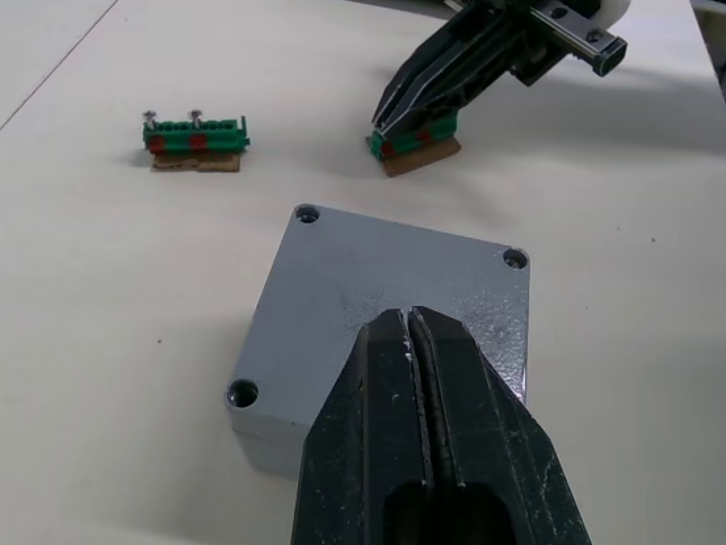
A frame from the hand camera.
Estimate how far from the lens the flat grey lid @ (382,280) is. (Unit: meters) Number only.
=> 0.154
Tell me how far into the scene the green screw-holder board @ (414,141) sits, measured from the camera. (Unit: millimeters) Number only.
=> 264
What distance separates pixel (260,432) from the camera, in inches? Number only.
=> 5.3
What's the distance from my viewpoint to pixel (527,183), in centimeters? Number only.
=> 26.3
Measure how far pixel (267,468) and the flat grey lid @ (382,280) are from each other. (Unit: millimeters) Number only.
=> 70
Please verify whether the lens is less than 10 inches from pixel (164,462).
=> Yes
